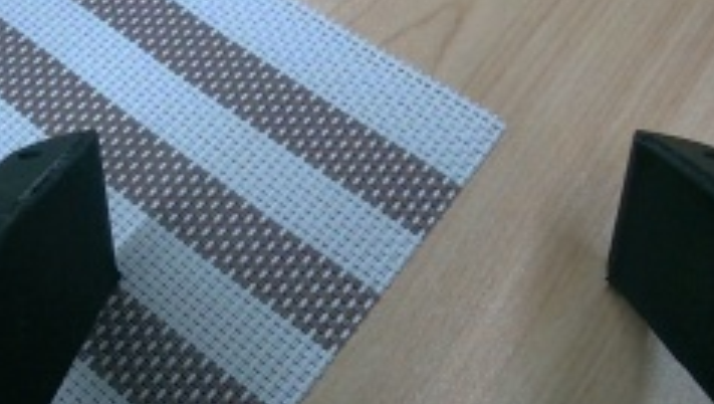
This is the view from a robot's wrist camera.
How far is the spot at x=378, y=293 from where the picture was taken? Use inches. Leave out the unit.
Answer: 3.9
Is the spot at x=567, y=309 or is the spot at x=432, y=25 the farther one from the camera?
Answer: spot at x=432, y=25
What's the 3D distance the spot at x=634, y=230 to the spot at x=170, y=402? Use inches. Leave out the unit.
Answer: 2.7
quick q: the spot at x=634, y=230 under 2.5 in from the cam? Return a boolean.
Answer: False
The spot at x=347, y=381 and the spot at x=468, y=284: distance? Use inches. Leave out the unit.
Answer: 0.9
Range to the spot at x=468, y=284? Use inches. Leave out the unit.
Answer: 4.0
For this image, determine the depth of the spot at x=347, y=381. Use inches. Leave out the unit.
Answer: 3.7
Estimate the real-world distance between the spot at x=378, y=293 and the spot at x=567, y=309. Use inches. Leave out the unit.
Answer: 1.1
